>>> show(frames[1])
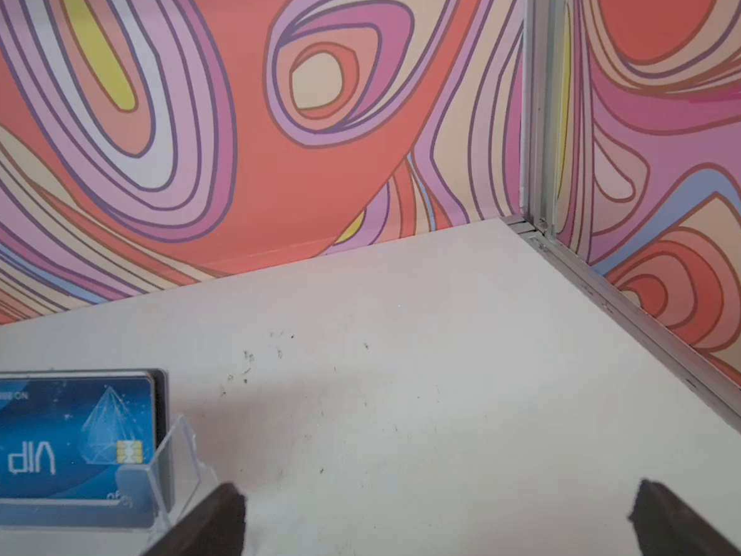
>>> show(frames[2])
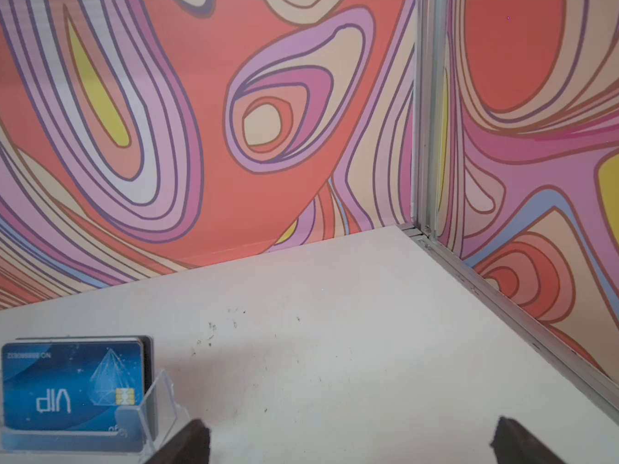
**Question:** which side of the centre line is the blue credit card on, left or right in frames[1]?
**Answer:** left

